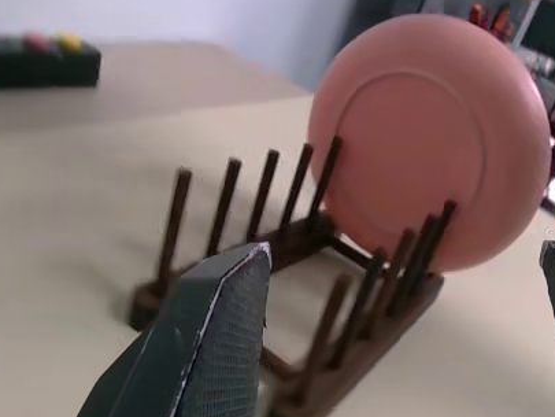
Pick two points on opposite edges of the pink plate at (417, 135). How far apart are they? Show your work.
Physical size ≈ 17.5 cm
Endpoints: (315, 105), (547, 173)
Size in the image = √((547 − 315)² + (173 − 105)²) = 242 px
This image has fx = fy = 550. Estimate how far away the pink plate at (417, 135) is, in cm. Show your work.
Depth = focal length × physical size ÷ size in the image = 550 × 17.5 ÷ 242 = 39.8 cm
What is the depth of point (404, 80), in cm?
37.1
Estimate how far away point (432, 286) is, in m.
0.417
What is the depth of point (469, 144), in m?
0.356
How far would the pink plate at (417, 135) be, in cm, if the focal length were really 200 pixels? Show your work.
Depth = focal length × physical size ÷ size in the image = 200 × 17.5 ÷ 242 = 14.5 cm
